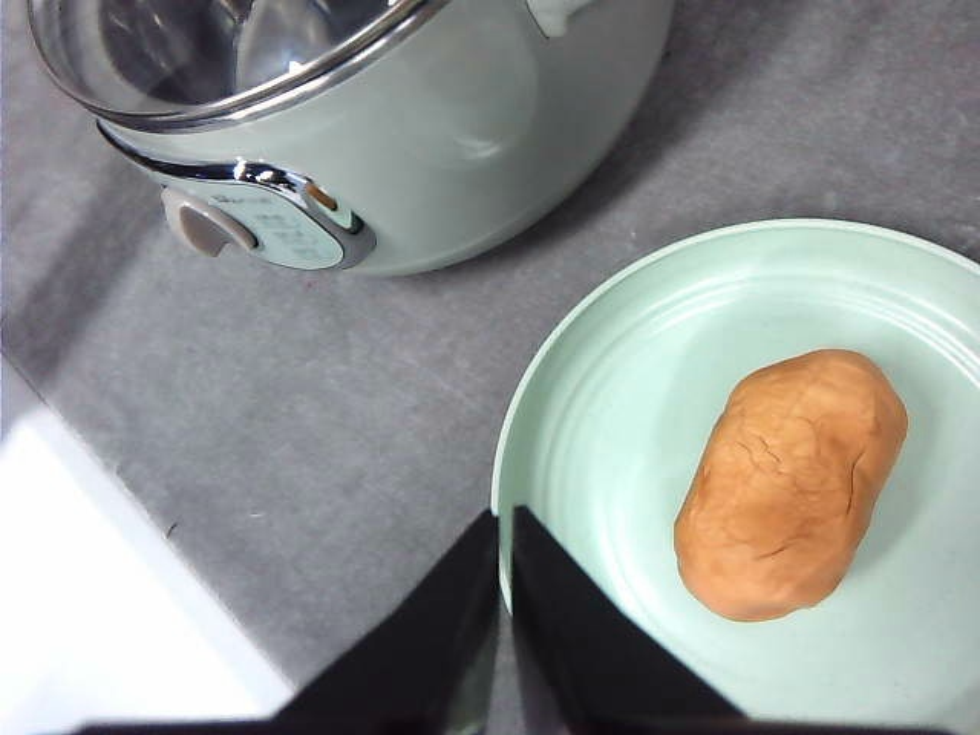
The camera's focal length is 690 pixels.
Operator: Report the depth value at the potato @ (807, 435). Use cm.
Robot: 20.1
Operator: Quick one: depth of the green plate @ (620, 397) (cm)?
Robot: 27.9
